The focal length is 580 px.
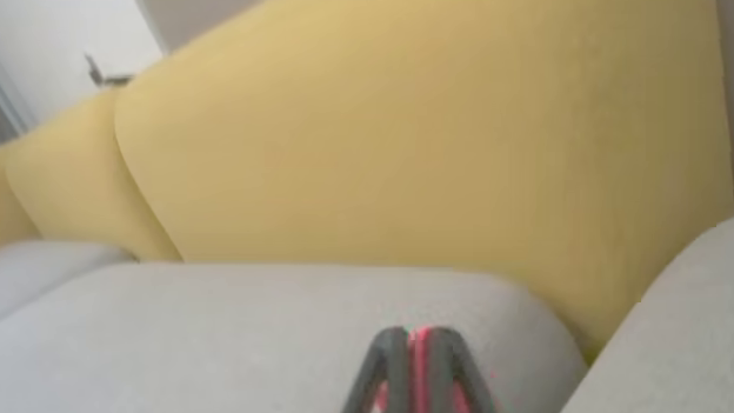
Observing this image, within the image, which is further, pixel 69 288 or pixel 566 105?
pixel 69 288

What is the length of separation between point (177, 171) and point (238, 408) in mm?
761

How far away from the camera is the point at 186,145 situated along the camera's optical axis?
1.073m

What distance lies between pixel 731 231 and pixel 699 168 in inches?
6.76

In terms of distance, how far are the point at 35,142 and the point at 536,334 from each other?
169.5cm

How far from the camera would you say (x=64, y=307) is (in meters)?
1.004

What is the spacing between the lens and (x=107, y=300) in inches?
37.18

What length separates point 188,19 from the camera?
1485 mm

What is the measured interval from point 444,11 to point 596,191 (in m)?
0.220

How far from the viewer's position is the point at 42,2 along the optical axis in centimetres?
201.3

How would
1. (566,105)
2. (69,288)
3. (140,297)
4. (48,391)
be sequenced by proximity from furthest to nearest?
(69,288), (140,297), (48,391), (566,105)

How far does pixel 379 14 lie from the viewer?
24.83 inches

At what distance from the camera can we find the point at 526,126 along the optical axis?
0.542 metres

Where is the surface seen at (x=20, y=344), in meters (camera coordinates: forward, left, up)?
(0.901, 0.534, -0.213)

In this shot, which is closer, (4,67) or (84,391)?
(84,391)

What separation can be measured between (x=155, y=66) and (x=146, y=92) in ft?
0.169

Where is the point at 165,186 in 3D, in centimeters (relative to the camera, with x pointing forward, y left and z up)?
(123.0, 40.9, 3.6)

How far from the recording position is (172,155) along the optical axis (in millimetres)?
1144

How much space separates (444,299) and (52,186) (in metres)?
1.607

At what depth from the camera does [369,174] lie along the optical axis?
73.1 centimetres

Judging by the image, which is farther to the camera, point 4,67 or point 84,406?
point 4,67

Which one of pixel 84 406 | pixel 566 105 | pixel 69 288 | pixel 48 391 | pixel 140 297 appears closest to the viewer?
pixel 566 105

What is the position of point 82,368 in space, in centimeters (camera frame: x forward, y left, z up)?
(69.3, 34.1, -19.5)
